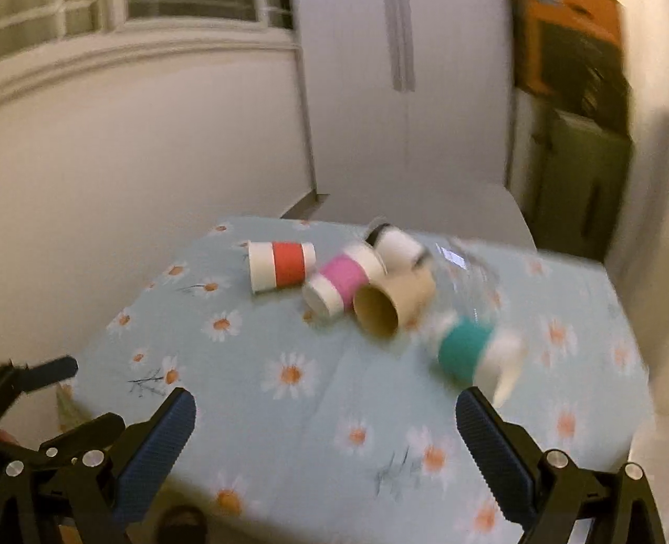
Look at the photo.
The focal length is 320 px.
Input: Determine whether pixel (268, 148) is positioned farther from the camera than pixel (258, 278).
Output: yep
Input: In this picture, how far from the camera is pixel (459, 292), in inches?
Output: 14.4
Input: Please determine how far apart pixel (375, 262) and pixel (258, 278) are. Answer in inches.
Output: 6.2
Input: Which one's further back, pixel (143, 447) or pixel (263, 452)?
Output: pixel (263, 452)
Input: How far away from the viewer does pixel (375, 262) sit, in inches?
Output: 15.8
